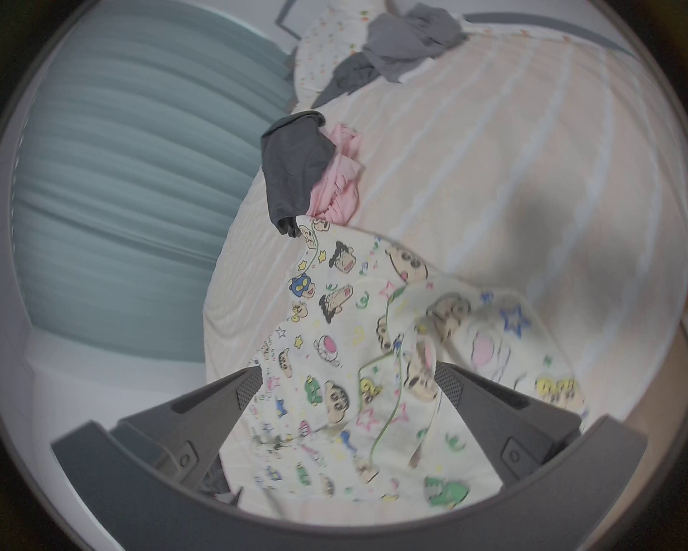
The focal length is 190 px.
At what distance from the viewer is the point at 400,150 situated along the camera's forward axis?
24.3 cm

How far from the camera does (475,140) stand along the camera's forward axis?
0.538 ft

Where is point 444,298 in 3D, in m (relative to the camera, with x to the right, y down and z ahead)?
(0.085, 0.020, 0.143)

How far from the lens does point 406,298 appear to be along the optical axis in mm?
178

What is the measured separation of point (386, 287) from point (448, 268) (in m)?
0.07

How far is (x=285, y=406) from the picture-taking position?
287 millimetres

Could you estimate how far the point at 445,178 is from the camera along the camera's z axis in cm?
18.7

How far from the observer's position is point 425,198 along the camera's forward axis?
0.20 meters

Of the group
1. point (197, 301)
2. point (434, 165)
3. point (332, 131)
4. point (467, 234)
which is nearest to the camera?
point (467, 234)

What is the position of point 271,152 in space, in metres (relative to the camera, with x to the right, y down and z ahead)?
(-0.147, -0.250, 0.320)

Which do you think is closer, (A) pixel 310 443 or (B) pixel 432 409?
(B) pixel 432 409

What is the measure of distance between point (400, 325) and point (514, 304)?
104 millimetres

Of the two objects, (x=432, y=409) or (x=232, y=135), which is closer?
(x=432, y=409)

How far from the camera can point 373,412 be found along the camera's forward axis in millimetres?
170

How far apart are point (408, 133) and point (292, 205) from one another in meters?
0.22

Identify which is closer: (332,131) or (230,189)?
(332,131)

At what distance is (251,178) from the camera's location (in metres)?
1.22

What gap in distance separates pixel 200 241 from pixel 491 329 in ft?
5.76

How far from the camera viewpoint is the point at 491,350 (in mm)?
125

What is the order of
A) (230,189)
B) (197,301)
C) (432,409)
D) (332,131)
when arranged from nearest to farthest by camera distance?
1. (432,409)
2. (332,131)
3. (230,189)
4. (197,301)

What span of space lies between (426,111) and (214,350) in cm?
115.1

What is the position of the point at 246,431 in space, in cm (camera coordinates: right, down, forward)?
(-27.5, 44.2, 39.1)

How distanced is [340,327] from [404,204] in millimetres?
176
